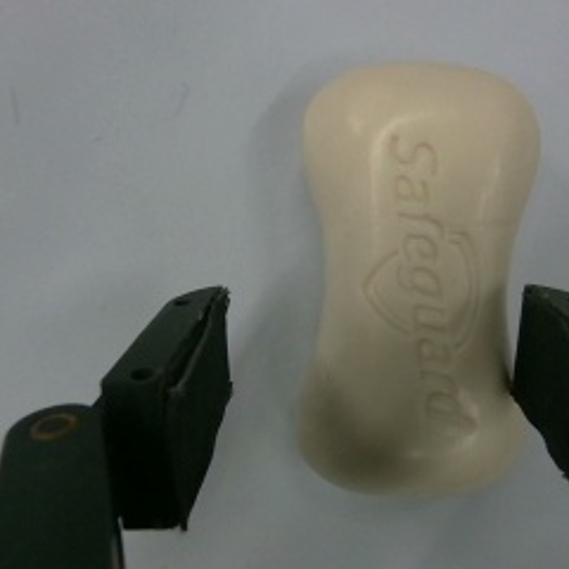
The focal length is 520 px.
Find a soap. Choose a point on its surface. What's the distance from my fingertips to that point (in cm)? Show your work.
Where the fingertips would meet: pixel (376, 319), depth ≈ 11.4 cm
Soap: pixel (420, 129), depth ≈ 10.1 cm
Forward = object depth - fingertip depth = 10.1 - 11.4 = -1.3 cm
Right of the fingertips ≈ 0.8 cm
Down from the fingertips ≈ -3.8 cm
Distance = sqrt(forward^2 + right^2 + down^2) = sqrt((-1.3)^2 + 0.8^2 + (-3.8)^2) = 4.1 cm
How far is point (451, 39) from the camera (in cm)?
12.8
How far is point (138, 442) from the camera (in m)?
0.068
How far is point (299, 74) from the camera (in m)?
0.127
